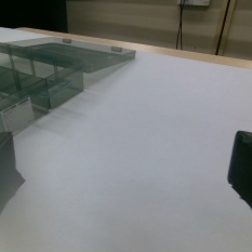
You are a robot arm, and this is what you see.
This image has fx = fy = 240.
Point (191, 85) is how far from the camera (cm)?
32.0

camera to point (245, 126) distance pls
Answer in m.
0.244

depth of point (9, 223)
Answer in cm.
14.8

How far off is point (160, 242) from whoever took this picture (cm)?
14.4

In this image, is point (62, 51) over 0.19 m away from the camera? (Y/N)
Y

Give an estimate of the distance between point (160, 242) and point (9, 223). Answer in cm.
9.8

